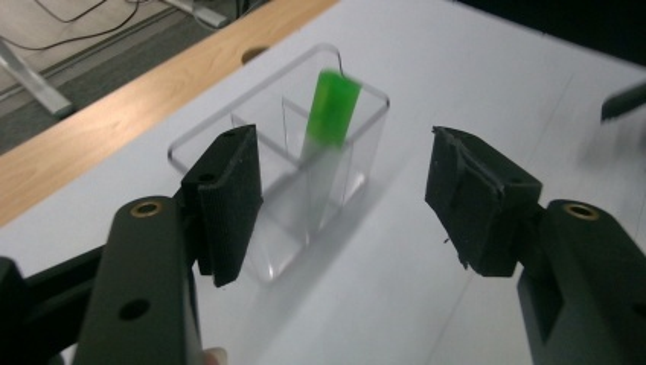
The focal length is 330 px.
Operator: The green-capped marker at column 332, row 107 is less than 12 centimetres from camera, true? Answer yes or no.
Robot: no
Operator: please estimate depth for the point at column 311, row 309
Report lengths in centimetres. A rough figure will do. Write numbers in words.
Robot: twenty-two centimetres
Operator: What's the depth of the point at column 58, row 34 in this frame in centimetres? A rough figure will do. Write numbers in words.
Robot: one hundred forty-six centimetres
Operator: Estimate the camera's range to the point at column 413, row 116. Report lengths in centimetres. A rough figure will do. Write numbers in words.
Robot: thirty-three centimetres
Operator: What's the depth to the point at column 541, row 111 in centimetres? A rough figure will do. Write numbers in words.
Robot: thirty-four centimetres
